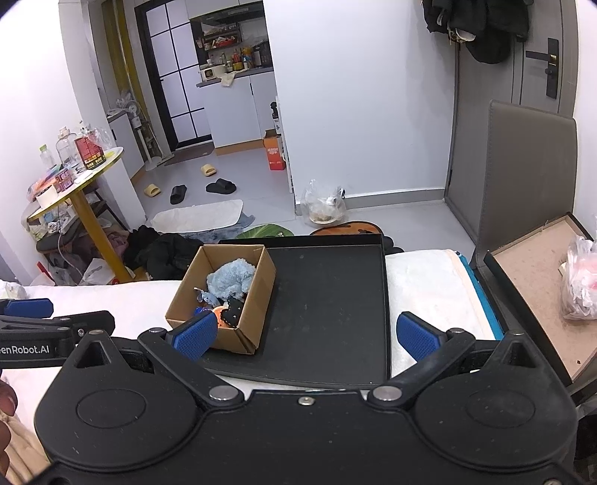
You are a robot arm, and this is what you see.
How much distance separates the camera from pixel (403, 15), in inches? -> ~34.7 in
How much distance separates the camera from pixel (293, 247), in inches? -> ~25.6 in
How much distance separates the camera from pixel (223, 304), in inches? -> ~20.2 in
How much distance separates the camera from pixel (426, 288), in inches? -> ~19.6 in
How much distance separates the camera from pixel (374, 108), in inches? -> ~47.5 in
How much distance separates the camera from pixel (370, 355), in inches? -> ~16.8 in
